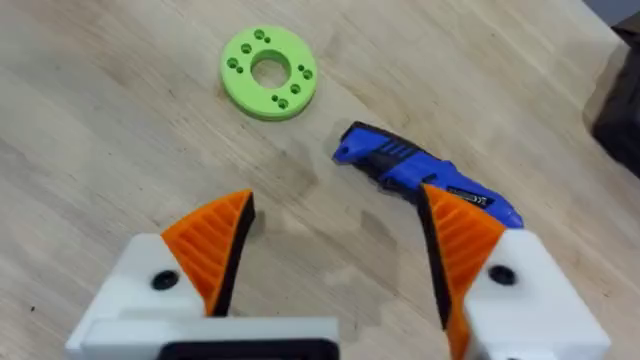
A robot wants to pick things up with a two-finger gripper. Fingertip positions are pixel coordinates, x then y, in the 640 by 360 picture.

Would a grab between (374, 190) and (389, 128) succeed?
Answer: Yes

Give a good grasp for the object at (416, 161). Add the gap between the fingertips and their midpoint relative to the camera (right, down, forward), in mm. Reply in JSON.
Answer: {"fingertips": [[366, 186], [394, 130]], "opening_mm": 64, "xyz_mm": [54, -17, 350]}

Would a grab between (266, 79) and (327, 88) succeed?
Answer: Yes

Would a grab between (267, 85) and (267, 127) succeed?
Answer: Yes

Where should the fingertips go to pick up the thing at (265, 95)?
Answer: [[211, 60], [266, 76]]

